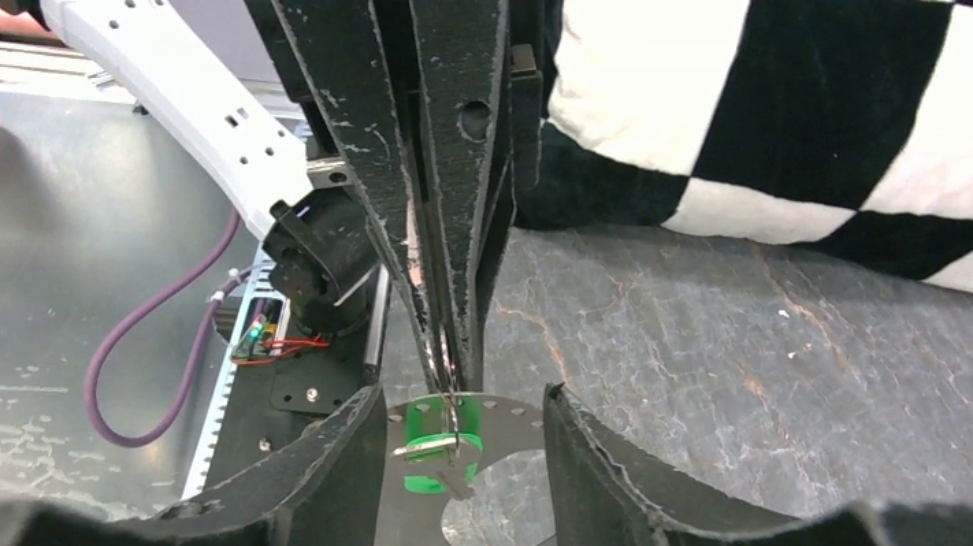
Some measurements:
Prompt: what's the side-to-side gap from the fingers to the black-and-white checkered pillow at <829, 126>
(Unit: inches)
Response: Right 11.0 in

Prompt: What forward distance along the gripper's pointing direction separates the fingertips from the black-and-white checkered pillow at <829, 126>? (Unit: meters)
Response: 0.327 m

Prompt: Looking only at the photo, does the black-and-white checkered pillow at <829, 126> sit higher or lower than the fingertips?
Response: Higher

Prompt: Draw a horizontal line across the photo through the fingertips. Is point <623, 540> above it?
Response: No

